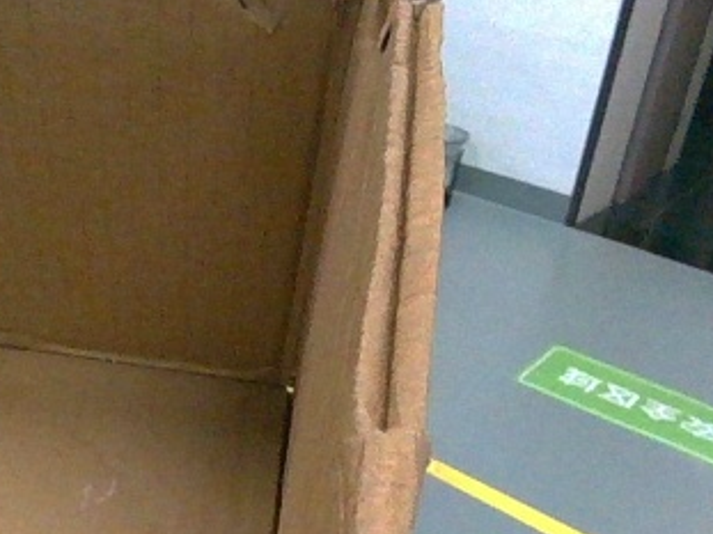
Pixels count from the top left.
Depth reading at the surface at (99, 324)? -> 31.9 cm.
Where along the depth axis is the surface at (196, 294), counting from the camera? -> 30.7 cm.
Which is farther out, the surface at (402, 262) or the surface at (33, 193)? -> The surface at (33, 193).
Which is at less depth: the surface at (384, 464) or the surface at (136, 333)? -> The surface at (384, 464).
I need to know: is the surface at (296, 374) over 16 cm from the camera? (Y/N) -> Y.
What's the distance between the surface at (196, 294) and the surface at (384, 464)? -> 21.7 cm.
